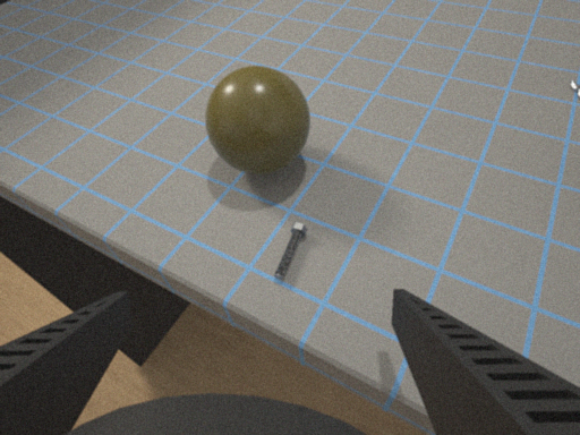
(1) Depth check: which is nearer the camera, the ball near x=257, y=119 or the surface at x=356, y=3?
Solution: Should be the ball near x=257, y=119.
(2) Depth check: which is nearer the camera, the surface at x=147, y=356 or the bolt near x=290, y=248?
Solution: Should be the bolt near x=290, y=248.
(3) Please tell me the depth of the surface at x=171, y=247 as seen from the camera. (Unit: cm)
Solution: 21.1 cm.
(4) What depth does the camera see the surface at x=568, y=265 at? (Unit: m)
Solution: 0.188 m from the camera.
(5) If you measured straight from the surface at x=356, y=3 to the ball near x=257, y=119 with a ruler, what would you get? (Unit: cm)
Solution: Best guess: 27.3 cm.
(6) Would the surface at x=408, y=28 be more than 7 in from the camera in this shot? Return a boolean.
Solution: True
